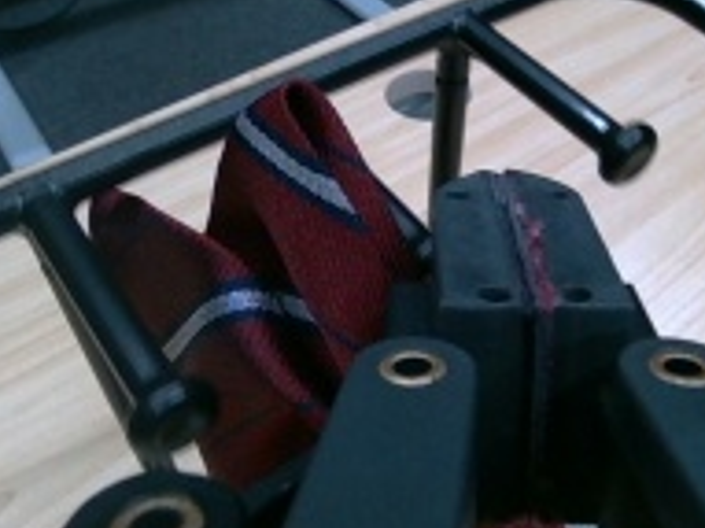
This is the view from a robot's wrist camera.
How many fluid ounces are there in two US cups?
Two US cups hold 16 US fluid ounces.
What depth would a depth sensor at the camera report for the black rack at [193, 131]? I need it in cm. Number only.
12.8
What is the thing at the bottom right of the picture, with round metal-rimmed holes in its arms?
It looks like a dark robotic gripper with its jaws close together.
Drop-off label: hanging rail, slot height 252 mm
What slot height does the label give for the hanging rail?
252 mm
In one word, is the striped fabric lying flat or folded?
Folded
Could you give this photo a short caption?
Gripper beside a striped tie on a rack
